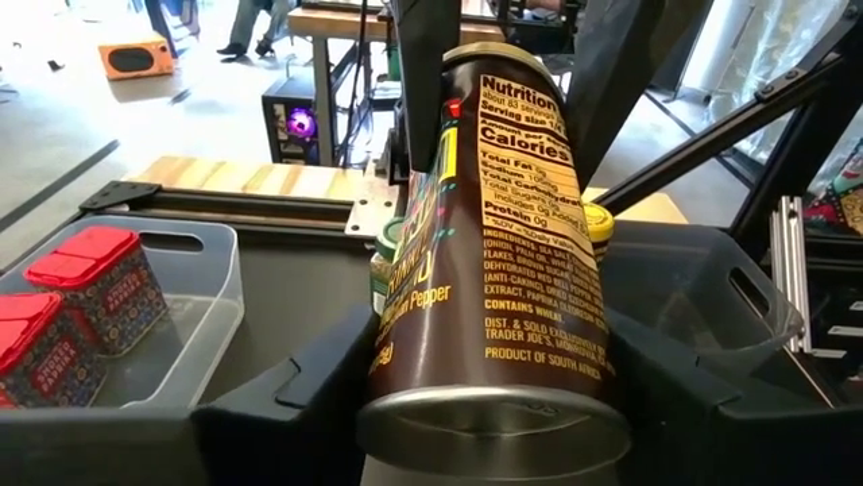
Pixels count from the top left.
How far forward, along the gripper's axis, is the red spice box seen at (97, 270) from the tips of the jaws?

7.5 inches.

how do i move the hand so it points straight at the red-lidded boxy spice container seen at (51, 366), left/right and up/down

Left by 10.2 inches, down by 4.4 inches.

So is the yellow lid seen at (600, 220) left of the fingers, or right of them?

Right.

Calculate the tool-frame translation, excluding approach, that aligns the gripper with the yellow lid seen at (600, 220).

Right by 4.8 inches, down by 1.8 inches.

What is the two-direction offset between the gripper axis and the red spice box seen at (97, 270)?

Left by 10.0 inches, down by 2.6 inches.

